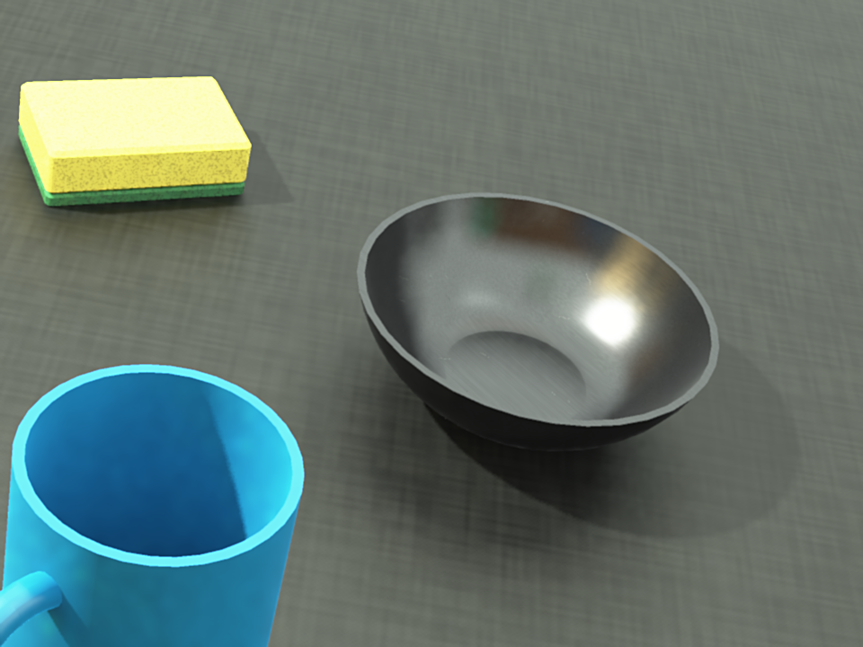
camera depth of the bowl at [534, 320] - 0.70 meters.
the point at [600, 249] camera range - 0.70 meters.
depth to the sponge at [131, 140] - 0.71 meters.
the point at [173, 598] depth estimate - 0.42 meters.
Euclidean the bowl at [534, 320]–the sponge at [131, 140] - 0.19 meters.
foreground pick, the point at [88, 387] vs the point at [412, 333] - The point at [88, 387].
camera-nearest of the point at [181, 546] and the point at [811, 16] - The point at [181, 546].
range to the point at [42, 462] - 0.46 meters.
